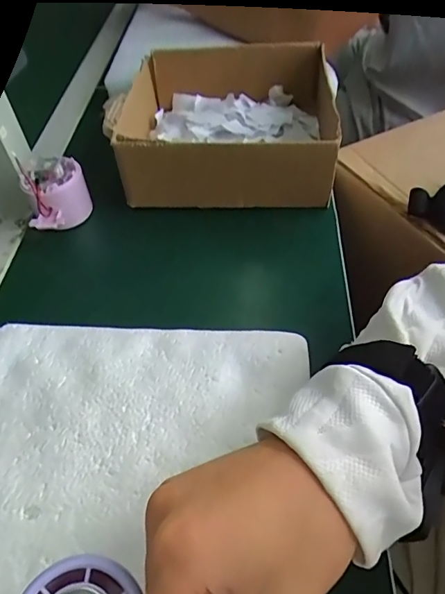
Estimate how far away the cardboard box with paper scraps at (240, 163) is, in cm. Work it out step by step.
Opposite edges: (113, 130), (341, 130)
True size ≈ 24.5 cm
Size in pixels = 341 − 113 = 228 px
Focal length ≈ 460 px
Depth = focal length × true size ÷ size in pixels = 460 × 24.5 ÷ 228 = 49.4 cm
